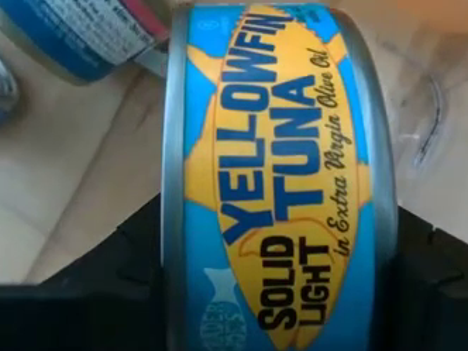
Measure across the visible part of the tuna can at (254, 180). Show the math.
True size ~ 3.4 cm
Edges: (164, 180), (392, 180)
Size in pixels = 392 - 164 = 228 px
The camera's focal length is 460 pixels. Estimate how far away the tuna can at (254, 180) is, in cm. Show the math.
Distance from the camera = focal length * true size / size in pixels = 460 * 3.4 / 228 = 6.9 cm
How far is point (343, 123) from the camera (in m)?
0.069
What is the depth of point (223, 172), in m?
0.065
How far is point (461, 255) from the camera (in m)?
0.066
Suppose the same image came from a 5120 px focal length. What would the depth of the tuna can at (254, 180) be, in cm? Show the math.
Distance from the camera = focal length * true size / size in pixels = 5120 * 3.4 / 228 = 76.4 cm
